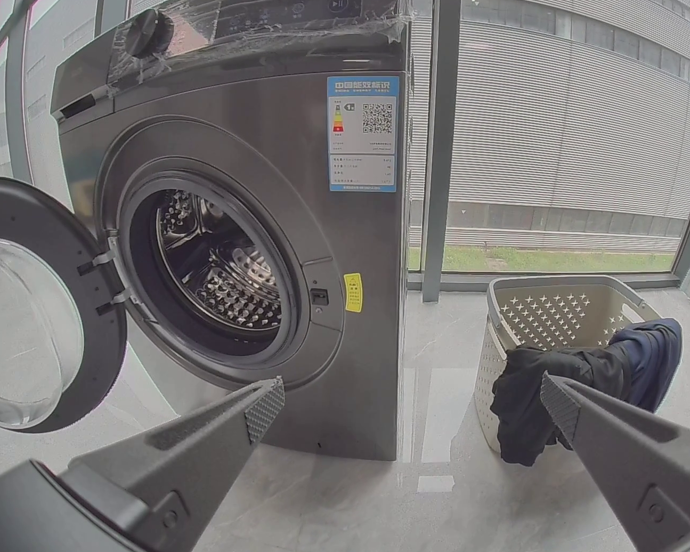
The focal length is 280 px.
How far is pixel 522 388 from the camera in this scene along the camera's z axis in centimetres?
35.8

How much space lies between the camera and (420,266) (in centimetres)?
111.5

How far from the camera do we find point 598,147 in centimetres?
72.9

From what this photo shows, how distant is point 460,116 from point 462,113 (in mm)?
13

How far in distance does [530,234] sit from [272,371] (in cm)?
110.2

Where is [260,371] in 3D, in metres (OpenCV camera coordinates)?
(-0.145, 0.160, 0.465)

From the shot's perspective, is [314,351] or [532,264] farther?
[532,264]

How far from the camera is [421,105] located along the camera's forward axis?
0.776 meters

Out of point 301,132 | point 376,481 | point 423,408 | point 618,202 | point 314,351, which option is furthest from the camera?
point 618,202

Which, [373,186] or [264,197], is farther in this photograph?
[264,197]

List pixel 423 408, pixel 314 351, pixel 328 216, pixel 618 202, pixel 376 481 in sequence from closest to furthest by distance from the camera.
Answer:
1. pixel 328 216
2. pixel 314 351
3. pixel 376 481
4. pixel 423 408
5. pixel 618 202

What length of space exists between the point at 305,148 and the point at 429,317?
86.8cm

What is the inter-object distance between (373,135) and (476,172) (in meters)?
0.867

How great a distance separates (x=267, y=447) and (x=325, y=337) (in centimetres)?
44.6

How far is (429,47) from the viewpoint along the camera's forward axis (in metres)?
0.670

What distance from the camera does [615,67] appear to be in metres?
0.542

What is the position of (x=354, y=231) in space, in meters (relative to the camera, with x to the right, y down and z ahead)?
(0.009, -0.046, 0.289)

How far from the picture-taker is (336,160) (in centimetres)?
25.4

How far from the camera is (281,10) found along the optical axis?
186mm

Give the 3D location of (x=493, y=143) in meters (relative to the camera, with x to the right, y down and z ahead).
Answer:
(0.535, -0.487, 0.844)

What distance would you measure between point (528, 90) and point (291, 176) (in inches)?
39.05

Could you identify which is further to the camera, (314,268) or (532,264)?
(532,264)

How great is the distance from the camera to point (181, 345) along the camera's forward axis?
1.639ft
